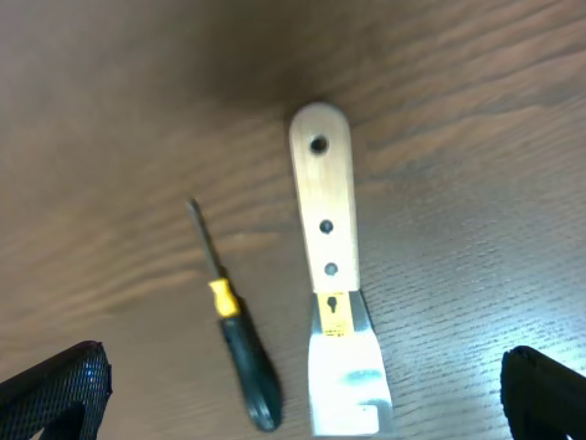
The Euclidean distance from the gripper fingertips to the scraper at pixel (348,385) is 16.8 cm.
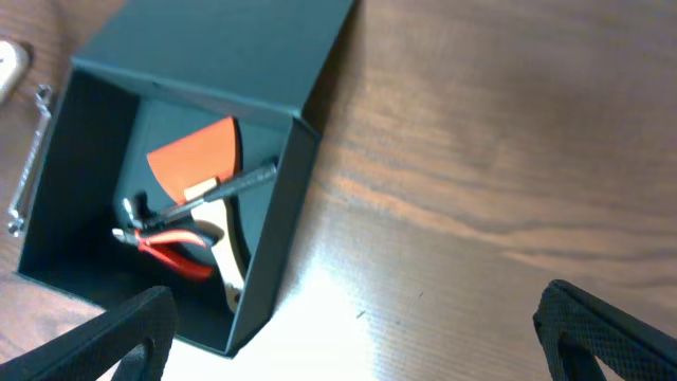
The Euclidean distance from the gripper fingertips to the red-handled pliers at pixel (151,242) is 29.2 cm.
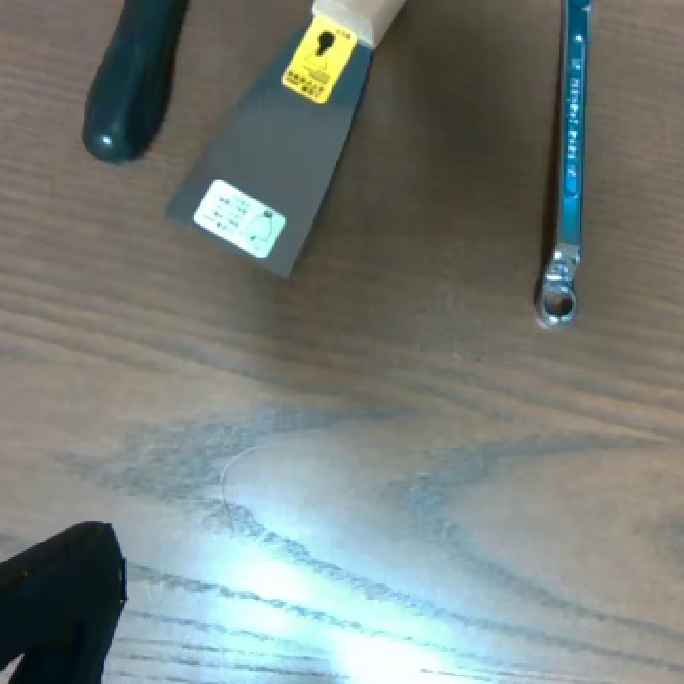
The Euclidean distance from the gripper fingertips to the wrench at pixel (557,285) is 16.3 cm.
